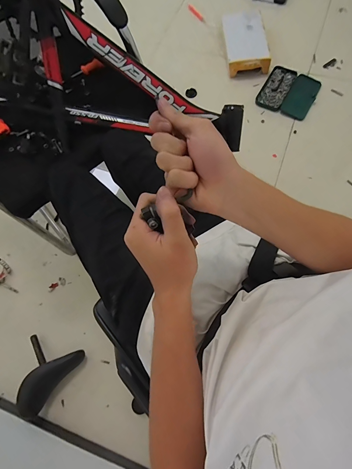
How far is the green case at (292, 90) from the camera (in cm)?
128.8
